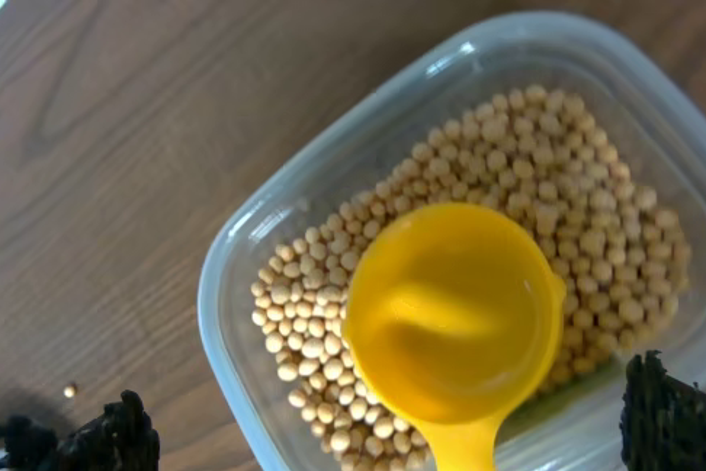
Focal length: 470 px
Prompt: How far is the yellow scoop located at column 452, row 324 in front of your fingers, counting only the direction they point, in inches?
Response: Approx. 2.1 inches

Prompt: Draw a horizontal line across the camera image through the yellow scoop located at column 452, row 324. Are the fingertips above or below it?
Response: Below

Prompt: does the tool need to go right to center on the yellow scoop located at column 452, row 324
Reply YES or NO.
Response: YES

